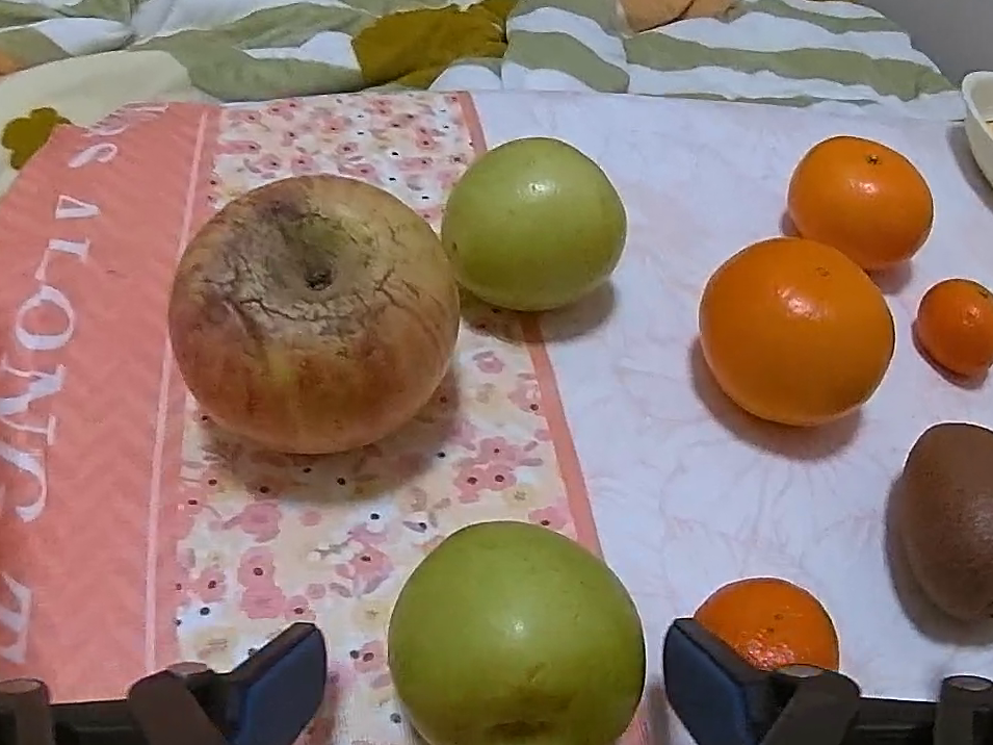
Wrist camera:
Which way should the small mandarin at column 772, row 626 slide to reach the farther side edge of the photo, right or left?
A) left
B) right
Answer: A)
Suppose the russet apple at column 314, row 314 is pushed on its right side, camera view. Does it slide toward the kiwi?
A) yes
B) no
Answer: B)
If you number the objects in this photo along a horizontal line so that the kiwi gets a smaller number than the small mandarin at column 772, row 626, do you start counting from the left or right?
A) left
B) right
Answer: B)
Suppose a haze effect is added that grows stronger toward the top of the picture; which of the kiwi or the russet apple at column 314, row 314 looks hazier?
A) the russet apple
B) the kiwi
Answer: A)
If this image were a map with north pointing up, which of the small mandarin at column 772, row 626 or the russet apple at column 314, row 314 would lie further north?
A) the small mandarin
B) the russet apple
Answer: B)
